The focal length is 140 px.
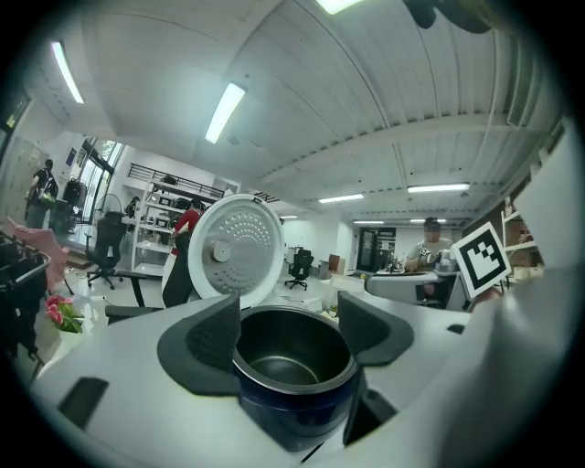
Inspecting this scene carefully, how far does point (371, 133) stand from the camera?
1.62 metres

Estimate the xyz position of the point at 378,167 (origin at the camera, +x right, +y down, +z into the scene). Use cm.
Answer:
(178.5, -124.4, 237.4)

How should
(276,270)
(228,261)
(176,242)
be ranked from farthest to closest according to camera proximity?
1. (176,242)
2. (276,270)
3. (228,261)

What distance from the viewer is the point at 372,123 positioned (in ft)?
4.80

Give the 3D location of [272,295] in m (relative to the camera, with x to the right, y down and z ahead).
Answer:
(-0.388, 1.463, 2.833)

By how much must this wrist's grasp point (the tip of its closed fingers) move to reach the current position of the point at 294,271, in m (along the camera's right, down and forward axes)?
(0.104, 1.091, 3.467)

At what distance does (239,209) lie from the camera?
289 mm

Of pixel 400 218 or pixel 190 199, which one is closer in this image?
pixel 190 199

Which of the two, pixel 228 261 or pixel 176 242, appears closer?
pixel 228 261

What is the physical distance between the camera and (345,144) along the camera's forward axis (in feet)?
6.44

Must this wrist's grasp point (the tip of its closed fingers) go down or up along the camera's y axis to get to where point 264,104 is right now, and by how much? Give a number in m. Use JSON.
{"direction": "up", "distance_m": 1.708}

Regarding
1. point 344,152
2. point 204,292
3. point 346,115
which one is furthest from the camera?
point 344,152

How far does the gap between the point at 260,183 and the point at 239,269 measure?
3.95 meters

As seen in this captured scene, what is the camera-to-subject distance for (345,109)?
1354 millimetres

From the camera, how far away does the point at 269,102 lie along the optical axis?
4.630ft

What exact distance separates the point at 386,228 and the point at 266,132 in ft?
17.35

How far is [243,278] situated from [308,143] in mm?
2499

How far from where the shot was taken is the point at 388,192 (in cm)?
317.9

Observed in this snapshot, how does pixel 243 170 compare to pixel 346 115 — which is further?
pixel 243 170

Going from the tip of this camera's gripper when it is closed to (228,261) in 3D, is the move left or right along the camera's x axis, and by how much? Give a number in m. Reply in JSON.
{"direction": "left", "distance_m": 0.137}

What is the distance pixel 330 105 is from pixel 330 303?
8.065ft

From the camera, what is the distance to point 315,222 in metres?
5.32

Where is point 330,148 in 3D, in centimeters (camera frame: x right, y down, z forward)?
(69.6, -141.2, 216.1)

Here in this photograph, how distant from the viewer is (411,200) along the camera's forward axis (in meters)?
3.23

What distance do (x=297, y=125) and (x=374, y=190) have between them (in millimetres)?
2754

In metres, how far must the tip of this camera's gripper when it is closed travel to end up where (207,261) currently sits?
0.20

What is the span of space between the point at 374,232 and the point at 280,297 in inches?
173.10
